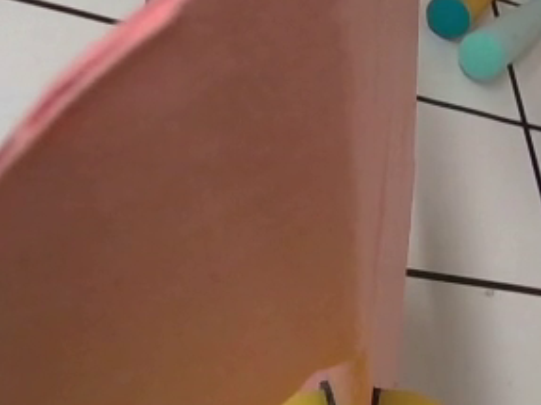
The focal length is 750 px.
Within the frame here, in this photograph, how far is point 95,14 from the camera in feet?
1.05

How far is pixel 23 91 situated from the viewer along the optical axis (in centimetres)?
28.8

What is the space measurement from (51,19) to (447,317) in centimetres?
20.3

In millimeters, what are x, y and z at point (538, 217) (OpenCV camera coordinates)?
(130, 7, 351)

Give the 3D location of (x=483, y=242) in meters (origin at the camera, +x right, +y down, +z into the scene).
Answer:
(0.096, 0.018, 0.330)

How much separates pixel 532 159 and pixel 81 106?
1.159 feet

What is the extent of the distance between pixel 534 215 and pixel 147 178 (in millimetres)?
326

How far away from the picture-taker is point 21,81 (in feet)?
0.95

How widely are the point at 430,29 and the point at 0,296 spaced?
37.3cm

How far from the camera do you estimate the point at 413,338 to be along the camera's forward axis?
29.1 centimetres

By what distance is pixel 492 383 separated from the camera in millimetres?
292

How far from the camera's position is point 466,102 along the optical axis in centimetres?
37.6

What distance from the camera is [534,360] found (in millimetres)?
305

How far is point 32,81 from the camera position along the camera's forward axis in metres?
0.29

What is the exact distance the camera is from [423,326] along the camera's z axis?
29.5 cm

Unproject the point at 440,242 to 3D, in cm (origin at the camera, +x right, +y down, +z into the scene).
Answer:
(7.4, 1.7, 32.1)

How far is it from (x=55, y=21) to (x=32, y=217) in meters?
0.28
